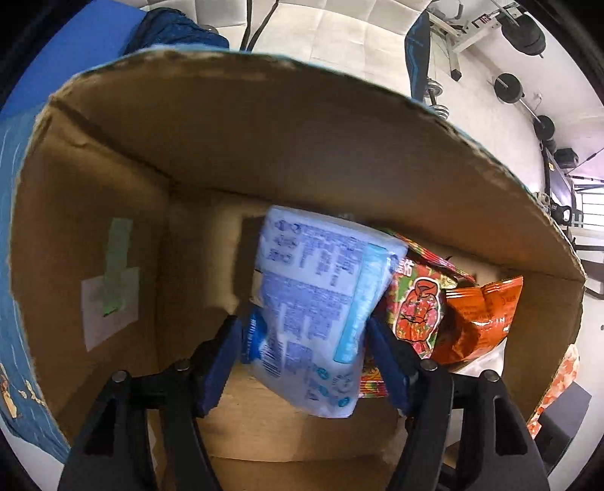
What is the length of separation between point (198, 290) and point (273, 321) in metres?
0.062

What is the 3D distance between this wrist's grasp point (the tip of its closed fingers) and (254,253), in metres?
0.048

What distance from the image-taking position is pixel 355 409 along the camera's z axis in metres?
0.176

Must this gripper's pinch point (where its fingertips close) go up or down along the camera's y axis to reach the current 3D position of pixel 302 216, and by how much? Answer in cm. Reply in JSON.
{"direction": "up", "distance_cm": 5.2}

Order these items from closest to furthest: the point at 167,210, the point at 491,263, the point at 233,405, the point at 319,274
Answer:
the point at 319,274, the point at 167,210, the point at 233,405, the point at 491,263

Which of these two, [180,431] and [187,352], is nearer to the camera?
[180,431]

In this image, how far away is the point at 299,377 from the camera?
10.4cm

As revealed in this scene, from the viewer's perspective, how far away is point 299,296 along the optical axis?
0.338ft

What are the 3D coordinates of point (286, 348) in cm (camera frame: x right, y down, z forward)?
(-0.8, 4.5, 10.6)

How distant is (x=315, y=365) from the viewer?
0.102 metres

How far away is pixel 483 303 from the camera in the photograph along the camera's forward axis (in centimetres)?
13.3

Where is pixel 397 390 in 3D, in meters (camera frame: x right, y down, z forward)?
(0.035, 0.050, 0.070)

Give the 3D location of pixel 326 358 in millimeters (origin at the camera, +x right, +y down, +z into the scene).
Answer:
(11, 48, 101)

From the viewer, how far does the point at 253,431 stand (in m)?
0.160

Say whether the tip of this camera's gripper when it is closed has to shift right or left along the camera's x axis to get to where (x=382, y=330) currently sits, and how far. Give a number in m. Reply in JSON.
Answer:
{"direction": "right", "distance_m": 0.035}

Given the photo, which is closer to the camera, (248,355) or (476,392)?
(476,392)

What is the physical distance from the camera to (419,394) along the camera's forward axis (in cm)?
6.1

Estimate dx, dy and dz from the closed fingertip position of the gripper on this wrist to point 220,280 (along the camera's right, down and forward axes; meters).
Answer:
(-0.052, -0.019, 0.009)

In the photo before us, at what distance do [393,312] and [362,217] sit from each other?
0.202ft

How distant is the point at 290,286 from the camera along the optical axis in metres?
0.104

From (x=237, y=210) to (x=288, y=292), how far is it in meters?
0.063

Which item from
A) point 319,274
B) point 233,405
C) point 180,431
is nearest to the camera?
point 180,431

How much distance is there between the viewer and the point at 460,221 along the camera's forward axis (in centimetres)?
9.6

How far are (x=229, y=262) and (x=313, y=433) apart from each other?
0.176 metres

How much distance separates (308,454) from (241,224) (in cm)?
23.5

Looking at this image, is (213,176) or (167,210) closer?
(213,176)

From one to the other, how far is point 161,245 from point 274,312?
0.283 ft
